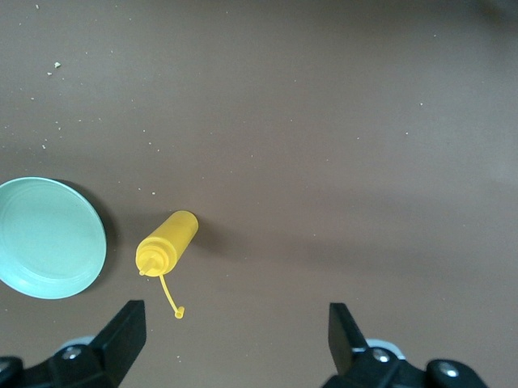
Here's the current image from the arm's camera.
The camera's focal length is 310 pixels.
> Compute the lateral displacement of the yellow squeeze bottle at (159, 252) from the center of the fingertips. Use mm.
Left by 102 millimeters.
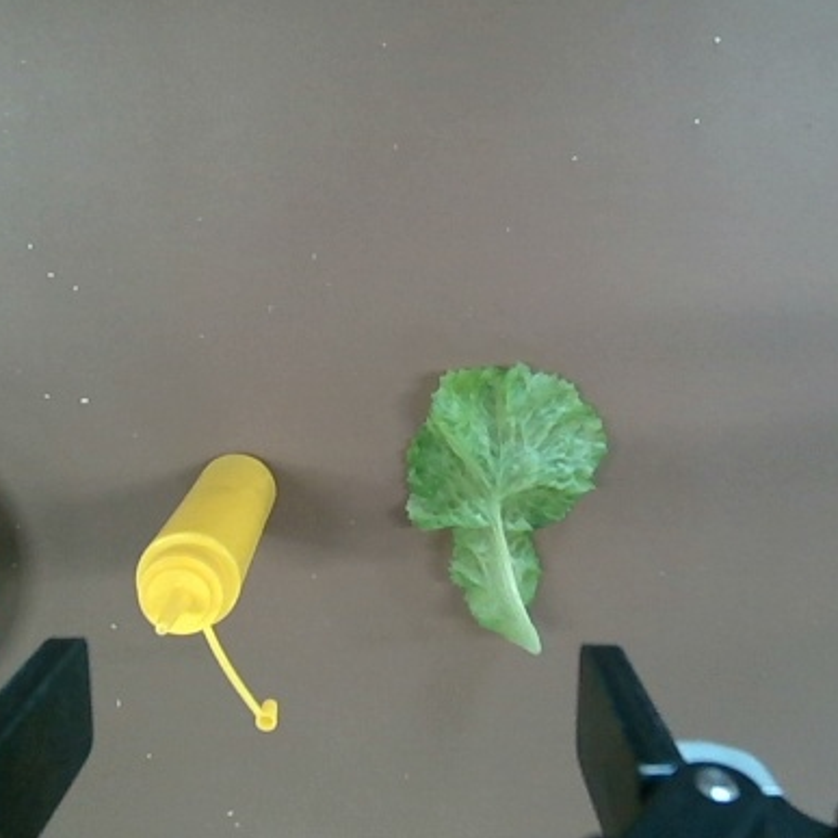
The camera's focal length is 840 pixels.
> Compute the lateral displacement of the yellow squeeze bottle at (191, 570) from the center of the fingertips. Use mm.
Left by 77 millimeters.
